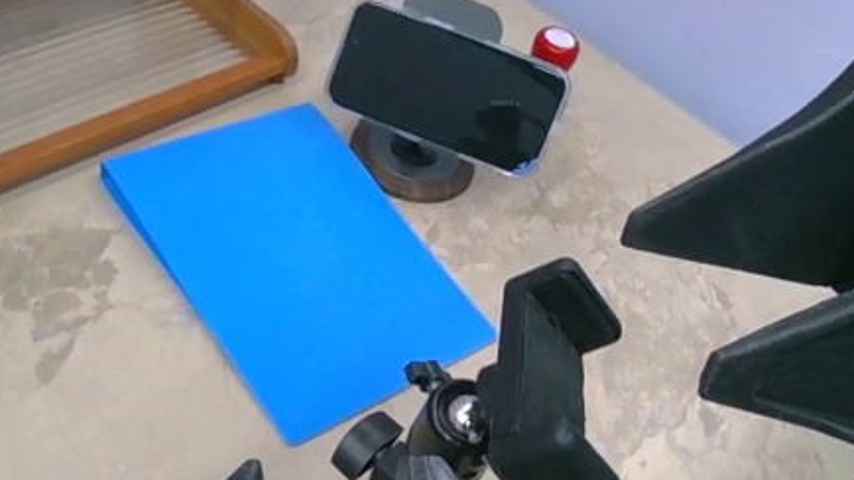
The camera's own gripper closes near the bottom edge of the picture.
Operator: Is the phone beyond where the jaws end up after a 800 millimeters advance along their pointing direction? (Y/N)
Robot: N.
Operator: If you want to line up with the phone, is it a left or a right move?
Robot: Right.
